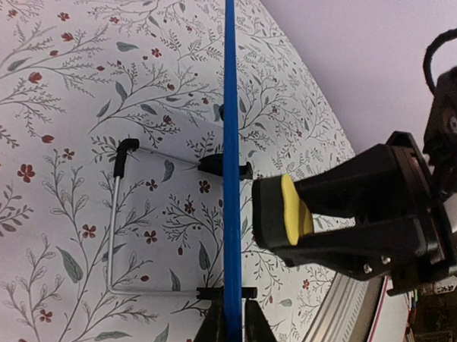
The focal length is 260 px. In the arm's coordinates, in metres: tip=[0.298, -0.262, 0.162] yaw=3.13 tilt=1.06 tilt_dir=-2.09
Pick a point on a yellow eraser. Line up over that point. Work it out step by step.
Yellow eraser: at (294, 218)
Spot straight below the gripper: (119, 290)
Gap right in the image ≈ 0.036 m
Gap up in the image ≈ 0.043 m
Image right, in the arm's axes = (cos(yaw), sin(yaw)) = (cos(3.13), sin(3.13)) = (-1.000, 0.012)
Image up, in the arm's axes = (-sin(yaw), cos(yaw)) = (-0.012, -1.000)
Move = gap right × image right + gap up × image up = 0.036 × (-1.000, 0.012) + 0.043 × (-0.012, -1.000) = (-0.037, -0.043) m
Target = tip + move = (0.298, -0.262) + (-0.037, -0.043) = (0.261, -0.305) m
Length of the move = √((-0.037)² + (-0.043)²) = 0.057 m
Lined up to begin with (within 0.02 m)? 0.057 ≥ 0.02, so no
